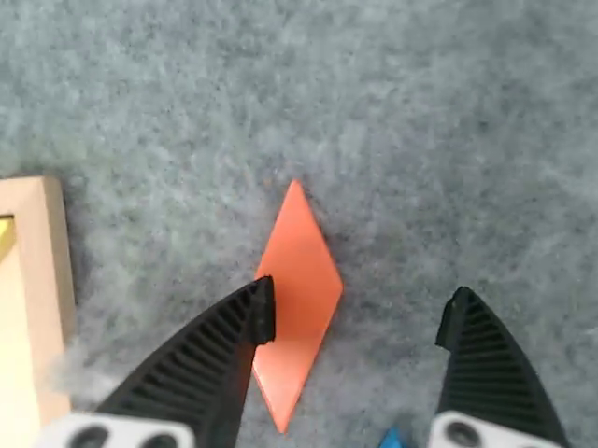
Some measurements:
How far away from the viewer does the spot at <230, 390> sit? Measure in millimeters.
About 88 millimeters.

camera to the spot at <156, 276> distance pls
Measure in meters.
It's about 0.129 meters away.

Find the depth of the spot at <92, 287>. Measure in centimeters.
The camera is 12.9 centimeters from the spot at <92, 287>.

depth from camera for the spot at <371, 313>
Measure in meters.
It's about 0.131 meters away.

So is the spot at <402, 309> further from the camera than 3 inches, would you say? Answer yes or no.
yes

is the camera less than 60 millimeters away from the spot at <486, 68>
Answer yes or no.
no

